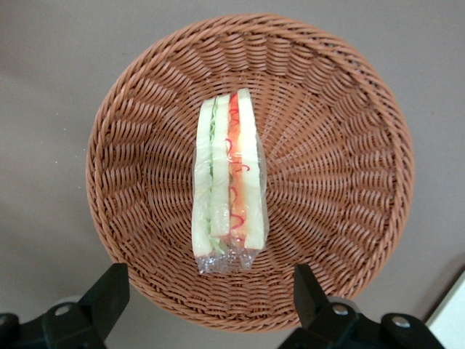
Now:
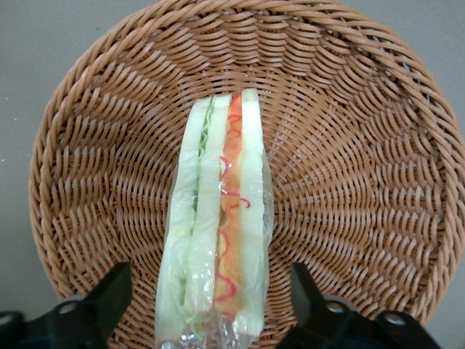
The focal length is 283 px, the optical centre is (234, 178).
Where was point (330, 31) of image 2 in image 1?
[296, 42]
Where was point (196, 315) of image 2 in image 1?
[219, 238]
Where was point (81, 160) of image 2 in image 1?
[121, 154]
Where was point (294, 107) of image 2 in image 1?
[278, 100]
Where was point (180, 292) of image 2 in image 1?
[207, 226]
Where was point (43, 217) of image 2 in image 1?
[98, 197]
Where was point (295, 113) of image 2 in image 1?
[279, 104]
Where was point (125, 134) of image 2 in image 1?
[150, 132]
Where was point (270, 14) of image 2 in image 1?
[252, 34]
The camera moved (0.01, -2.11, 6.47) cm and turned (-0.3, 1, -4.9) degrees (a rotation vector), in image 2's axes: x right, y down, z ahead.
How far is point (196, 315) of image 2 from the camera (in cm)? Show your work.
In image 1: (219, 238)
Lens distortion: small
Without the rotation = (219, 238) rotated by (0.3, -1, 4.9) degrees = (209, 235)
Parallax in y = 235 - 315 = -80 px
Pixels from centre = 235 - 178 = 57 px
Depth = (focal length × move down - pixels from centre × move ahead) / parallax = (283 × (-2.11) - 57 × 6.47) / (-80) = (-597.13 - 368.79) / (-80) = -965.92 / (-80) = 12.1 cm
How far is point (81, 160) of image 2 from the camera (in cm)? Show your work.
In image 1: (121, 154)
Lens distortion: small
Without the rotation = (121, 154) rotated by (0.3, -1, 4.9) degrees = (118, 142)
Parallax in x = 118 - 81 = 37 px
Pixels from centre = 118 - 234 = -116 px
Depth = (focal length × move right - pixels from centre × move ahead) / parallax = (283 × 0.01 - (-116) × 6.47) / 37 = (2.83 - (-750.52)) / 37 = 753.35 / 37 = 20.4 cm
